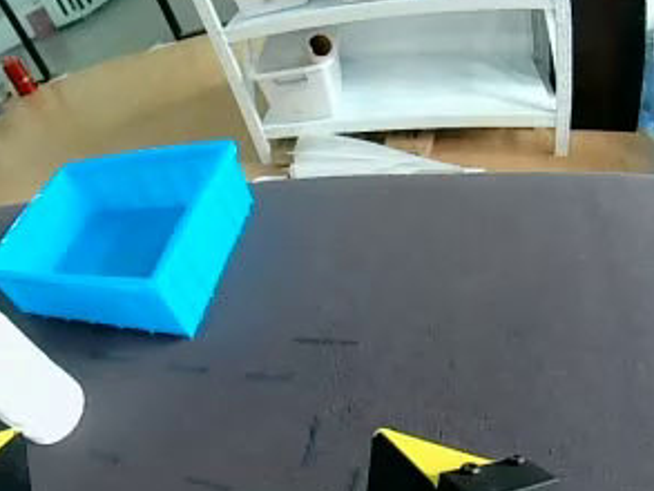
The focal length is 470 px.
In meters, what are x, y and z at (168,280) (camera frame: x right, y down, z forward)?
(-0.110, 0.024, 0.316)

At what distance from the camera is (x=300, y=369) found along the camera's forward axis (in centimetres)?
31.4

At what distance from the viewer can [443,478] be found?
7.8 cm

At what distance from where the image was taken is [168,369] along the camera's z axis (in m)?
0.335

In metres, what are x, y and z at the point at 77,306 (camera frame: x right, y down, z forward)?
(-0.214, 0.052, 0.364)

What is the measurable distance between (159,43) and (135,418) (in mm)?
3886

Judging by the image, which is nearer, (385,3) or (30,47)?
(385,3)

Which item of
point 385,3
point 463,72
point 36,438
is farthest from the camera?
point 463,72

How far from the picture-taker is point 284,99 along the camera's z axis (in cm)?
160.1

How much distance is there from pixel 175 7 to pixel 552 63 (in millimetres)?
2844

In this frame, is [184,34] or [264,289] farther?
[184,34]

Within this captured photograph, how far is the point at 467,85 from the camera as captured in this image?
1.591 m

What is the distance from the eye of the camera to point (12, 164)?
2670mm

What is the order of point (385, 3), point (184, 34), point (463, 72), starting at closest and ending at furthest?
point (385, 3) < point (463, 72) < point (184, 34)

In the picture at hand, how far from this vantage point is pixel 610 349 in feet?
0.884

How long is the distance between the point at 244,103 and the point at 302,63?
262 millimetres

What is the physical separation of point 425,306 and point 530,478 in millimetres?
258

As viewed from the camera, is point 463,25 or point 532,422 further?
point 463,25

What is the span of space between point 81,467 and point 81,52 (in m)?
4.374

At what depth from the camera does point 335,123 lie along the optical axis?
1.602 m

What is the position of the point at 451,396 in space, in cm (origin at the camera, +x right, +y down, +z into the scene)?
(8.1, 9.1, 27.7)

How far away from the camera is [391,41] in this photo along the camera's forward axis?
1772 millimetres

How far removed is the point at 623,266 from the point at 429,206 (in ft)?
0.563
